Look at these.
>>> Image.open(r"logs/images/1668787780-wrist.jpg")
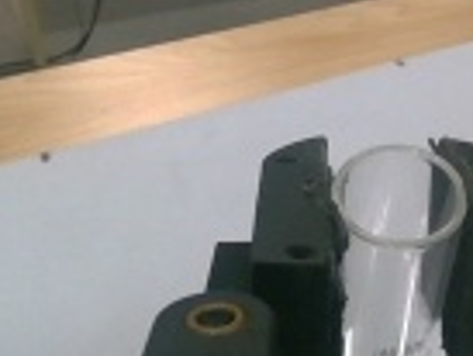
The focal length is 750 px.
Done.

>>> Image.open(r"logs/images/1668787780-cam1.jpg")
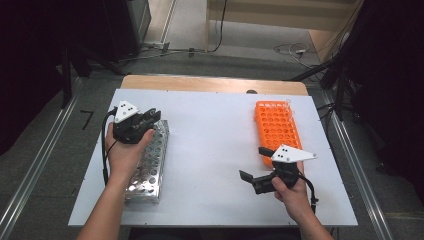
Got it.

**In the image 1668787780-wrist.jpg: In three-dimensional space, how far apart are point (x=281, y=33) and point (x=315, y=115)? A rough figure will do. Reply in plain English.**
Just about 12 centimetres.

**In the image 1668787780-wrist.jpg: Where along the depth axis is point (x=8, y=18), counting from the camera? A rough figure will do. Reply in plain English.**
That's 182 centimetres.

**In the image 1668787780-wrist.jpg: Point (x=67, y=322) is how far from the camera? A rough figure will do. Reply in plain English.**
About 29 centimetres.

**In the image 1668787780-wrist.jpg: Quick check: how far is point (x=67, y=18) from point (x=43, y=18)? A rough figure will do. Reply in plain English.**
Estimated: 5 centimetres.

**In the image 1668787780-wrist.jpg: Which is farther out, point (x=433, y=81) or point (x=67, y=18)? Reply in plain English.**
Point (x=67, y=18) is more distant.

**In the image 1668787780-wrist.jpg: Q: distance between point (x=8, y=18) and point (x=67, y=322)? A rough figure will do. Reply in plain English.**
They're about 166 centimetres apart.

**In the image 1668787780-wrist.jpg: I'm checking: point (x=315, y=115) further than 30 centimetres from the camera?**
Yes.

